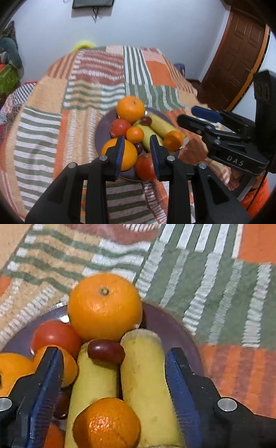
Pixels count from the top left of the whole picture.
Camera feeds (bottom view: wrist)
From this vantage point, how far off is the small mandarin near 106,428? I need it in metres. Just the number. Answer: 0.131
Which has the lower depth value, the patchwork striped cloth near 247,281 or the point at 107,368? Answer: point at 107,368
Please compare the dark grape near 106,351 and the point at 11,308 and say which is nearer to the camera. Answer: dark grape near 106,351
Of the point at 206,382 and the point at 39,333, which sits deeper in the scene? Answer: point at 39,333
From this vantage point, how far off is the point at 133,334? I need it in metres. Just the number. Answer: 0.212
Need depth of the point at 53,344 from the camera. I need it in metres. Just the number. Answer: 0.209
